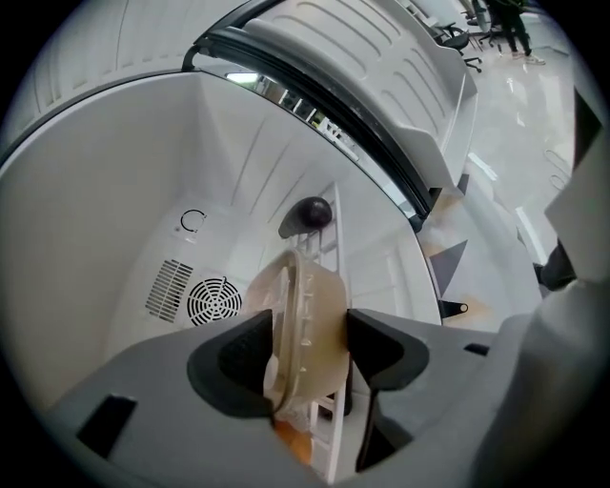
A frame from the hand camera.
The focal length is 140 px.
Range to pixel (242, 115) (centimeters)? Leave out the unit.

13.4

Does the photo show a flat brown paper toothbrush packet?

No

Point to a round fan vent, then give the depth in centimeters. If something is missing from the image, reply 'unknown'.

(213, 301), 18.3 cm

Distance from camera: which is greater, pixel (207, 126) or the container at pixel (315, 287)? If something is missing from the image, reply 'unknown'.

pixel (207, 126)

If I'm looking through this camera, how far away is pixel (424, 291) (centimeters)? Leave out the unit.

19.0

